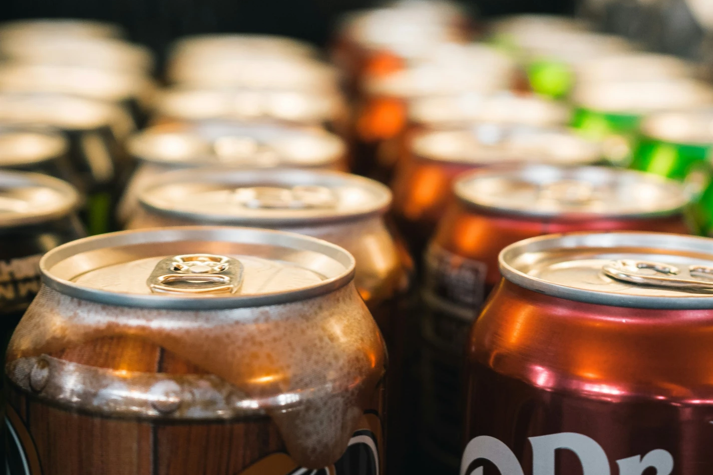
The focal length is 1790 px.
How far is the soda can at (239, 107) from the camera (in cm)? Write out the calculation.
Edge pixels: (154, 101), (347, 113)
True size ≈ 6.0 cm
Size in the image = √((347 - 154)² + (113 - 101)²) = 193 px
Depth = focal length × true size / size in the image = 1790 × 6.0 / 193 = 55.6 cm
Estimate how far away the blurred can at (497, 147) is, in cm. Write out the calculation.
Edge pixels: (408, 243), (596, 141)
True size ≈ 5.6 cm
Size in the image = √((596 - 408)² + (243 - 141)²) = 214 px
Depth = focal length × true size / size in the image = 1790 × 5.6 / 214 = 46.8 cm
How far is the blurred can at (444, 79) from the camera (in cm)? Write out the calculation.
Edge pixels: (354, 166), (509, 56)
True size ≈ 6.4 cm
Size in the image = √((509 - 354)² + (166 - 56)²) = 190 px
Depth = focal length × true size / size in the image = 1790 × 6.4 / 190 = 60.3 cm
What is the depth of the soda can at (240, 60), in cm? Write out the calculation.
Edge pixels: (165, 70), (332, 71)
True size ≈ 7.2 cm
Size in the image = √((332 - 165)² + (71 - 70)²) = 167 px
Depth = focal length × true size / size in the image = 1790 × 7.2 / 167 = 77.2 cm
